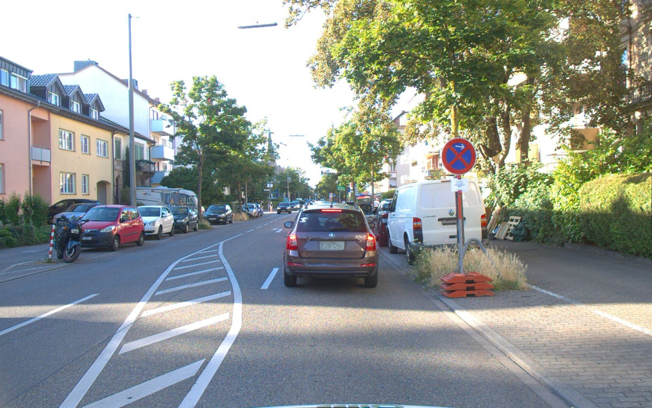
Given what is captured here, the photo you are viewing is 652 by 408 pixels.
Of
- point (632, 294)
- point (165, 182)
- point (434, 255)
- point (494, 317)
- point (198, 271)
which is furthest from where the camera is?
point (165, 182)

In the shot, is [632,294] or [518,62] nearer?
[632,294]

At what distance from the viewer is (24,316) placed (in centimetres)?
786

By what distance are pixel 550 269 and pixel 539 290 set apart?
7.62ft

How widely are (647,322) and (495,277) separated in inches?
120

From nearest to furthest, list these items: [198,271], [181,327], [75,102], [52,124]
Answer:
1. [181,327]
2. [198,271]
3. [52,124]
4. [75,102]

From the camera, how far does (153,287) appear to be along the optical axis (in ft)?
33.2

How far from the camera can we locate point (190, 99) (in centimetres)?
3280

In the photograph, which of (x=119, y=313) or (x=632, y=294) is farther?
(x=632, y=294)

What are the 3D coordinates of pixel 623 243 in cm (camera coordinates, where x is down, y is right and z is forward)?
(92, 662, 1244)

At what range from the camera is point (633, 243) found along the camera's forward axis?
12.0 metres

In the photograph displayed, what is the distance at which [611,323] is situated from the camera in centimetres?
668

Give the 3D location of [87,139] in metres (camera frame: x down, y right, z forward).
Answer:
(-4.71, -19.71, 44.25)

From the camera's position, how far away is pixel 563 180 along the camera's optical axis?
14952mm

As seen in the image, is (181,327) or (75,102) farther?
(75,102)

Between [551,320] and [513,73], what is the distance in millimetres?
4808

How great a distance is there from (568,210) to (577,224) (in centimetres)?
59

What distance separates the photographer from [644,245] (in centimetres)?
1156

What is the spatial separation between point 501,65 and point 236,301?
617 centimetres

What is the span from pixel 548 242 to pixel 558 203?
1.52 m

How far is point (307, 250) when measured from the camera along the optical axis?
9234 mm

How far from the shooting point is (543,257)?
533 inches

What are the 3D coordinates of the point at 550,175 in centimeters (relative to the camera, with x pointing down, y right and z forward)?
(-75, 691, 1726)
